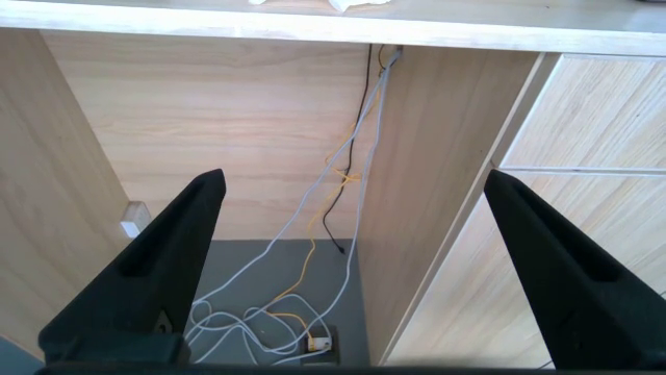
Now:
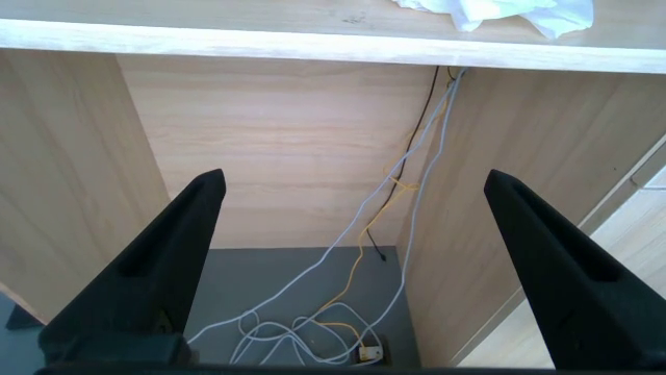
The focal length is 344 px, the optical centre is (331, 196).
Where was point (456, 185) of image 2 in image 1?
[390, 176]
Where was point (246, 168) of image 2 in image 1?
[194, 158]
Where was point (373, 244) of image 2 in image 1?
[330, 237]
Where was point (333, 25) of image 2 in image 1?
out of view
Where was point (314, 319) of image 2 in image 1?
[266, 309]
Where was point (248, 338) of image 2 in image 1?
[198, 327]
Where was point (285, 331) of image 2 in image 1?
[235, 321]
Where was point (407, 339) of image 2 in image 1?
[357, 330]
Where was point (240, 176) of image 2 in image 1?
[191, 167]
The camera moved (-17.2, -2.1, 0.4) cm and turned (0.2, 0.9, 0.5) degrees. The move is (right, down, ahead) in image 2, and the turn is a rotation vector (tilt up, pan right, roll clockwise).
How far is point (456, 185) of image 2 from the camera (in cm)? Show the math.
In image 1: (390, 176)
Lens distortion: small
Corrected for the turn = (390, 176) rotated by (-0.2, -0.9, -0.5) degrees = (384, 177)
Shift in x = 384 - 456 = -72 px
Pixels from centre = 384 - 331 = 53 px
Depth = (focal length · move right - pixels from centre · move ahead) / shift = (344 · (-17.2) - 53 · 0.4) / (-72) = (-5916.8 - 21.2) / (-72) = -5938 / (-72) = 82.5 cm
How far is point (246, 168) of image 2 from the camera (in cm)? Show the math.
In image 1: (194, 158)
Lens distortion: small
Corrected for the turn = (194, 158) rotated by (-0.2, -0.9, -0.5) degrees = (187, 160)
Shift in x = 187 - 246 = -59 px
Pixels from centre = 187 - 331 = -144 px
Depth = (focal length · move right - pixels from centre · move ahead) / shift = (344 · (-17.2) - (-144) · 0.4) / (-59) = (-5916.8 - (-57.6)) / (-59) = -5859.2 / (-59) = 99.3 cm
